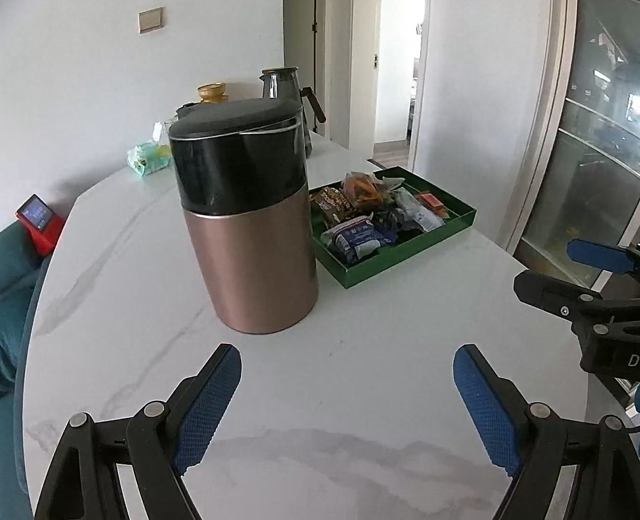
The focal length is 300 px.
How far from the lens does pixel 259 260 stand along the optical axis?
0.282m

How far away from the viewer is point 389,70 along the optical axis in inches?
90.87

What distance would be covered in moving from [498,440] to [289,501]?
0.223 metres

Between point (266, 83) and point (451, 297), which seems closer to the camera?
point (451, 297)

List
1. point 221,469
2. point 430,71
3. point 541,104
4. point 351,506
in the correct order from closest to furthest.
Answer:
point 351,506, point 221,469, point 541,104, point 430,71

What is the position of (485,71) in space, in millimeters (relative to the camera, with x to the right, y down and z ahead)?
(783, -931, 1064)

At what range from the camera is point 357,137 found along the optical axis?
2.523 m

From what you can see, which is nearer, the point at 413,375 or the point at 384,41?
the point at 413,375

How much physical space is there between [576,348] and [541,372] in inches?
3.46

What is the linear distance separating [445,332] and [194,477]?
0.325 metres

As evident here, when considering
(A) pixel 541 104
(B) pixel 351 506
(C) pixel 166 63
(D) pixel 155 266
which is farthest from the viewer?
(A) pixel 541 104

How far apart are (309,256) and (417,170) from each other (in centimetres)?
173.8

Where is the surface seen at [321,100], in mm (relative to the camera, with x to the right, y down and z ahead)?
(-11, -1400, 2341)

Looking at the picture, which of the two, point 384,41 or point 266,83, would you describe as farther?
point 384,41

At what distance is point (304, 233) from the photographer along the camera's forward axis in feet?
1.021

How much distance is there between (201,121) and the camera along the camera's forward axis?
21.1cm

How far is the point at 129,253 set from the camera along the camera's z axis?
47.1 cm

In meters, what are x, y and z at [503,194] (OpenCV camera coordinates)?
(0.928, -0.340, 1.276)

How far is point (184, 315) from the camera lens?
14.37 inches

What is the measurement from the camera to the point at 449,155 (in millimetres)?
1523

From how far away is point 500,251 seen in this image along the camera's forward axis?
1.466 feet

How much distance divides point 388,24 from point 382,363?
9.224 feet

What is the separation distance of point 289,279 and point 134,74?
0.973 metres
